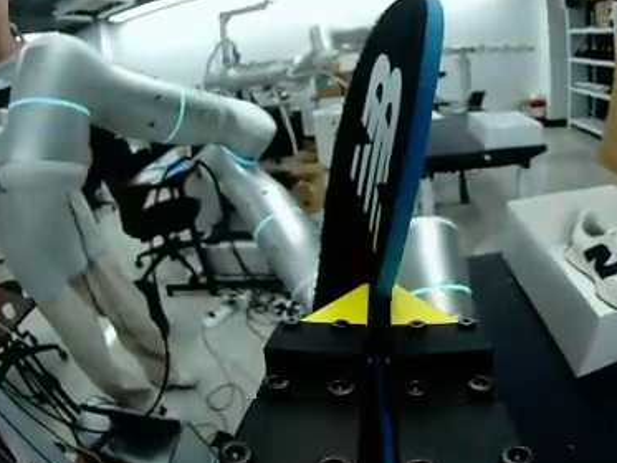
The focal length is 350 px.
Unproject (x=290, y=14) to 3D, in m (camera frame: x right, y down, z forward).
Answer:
(-0.347, -2.767, 3.922)

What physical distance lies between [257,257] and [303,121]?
9.403ft

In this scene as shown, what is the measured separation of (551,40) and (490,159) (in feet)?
12.28

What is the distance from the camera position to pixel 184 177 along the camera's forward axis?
1848 millimetres

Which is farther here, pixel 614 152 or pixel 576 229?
pixel 614 152

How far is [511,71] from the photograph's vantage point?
3693mm

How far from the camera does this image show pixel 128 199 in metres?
2.11

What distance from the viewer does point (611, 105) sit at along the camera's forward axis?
7.598 ft

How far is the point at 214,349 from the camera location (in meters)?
1.69

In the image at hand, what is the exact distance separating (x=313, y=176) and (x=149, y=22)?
3.83 m

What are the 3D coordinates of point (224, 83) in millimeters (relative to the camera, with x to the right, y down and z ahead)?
(-481, -764, 1732)

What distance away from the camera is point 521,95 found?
3811 millimetres

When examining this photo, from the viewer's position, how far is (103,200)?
153.95 inches

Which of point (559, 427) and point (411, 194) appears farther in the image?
point (559, 427)

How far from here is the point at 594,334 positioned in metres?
0.34

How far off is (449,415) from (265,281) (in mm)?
2012

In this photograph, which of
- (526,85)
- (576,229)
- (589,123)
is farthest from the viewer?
(526,85)

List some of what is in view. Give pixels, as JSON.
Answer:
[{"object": "insole", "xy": [377, 186]}]
